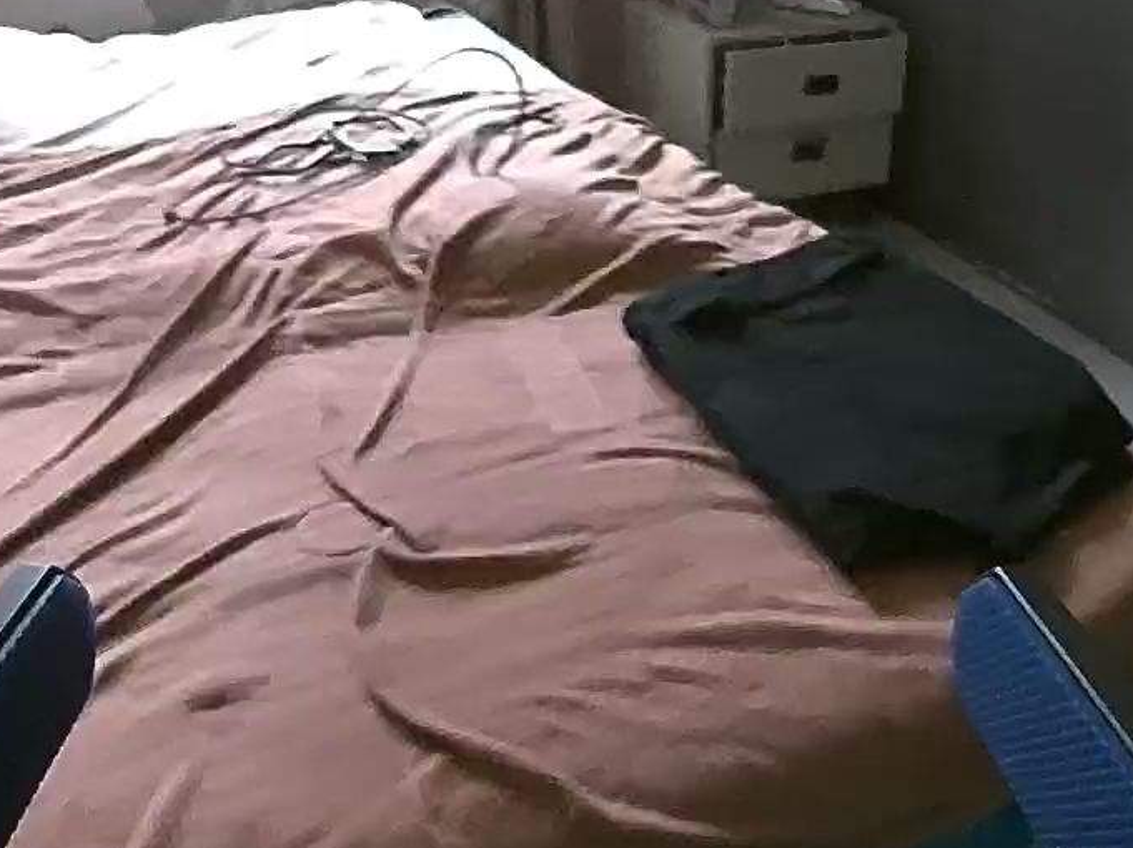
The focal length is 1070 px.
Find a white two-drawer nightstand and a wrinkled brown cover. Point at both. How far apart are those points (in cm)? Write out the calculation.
White two-drawer nightstand: at (781, 98), depth ≈ 142.9 cm
Wrinkled brown cover: at (466, 662), depth ≈ 38.5 cm
Offset in the image plane ≈ 55.0 cm
Depth offset = 142.9 - 38.5 = 104.4 cm
Straight-line distance = sqrt(offset in the image plane^2 + depth offset^2) = sqrt(55.0^2 + 104.4^2) = 118.0 cm
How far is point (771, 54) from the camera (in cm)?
139.5
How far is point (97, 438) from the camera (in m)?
0.522
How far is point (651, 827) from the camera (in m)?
0.324
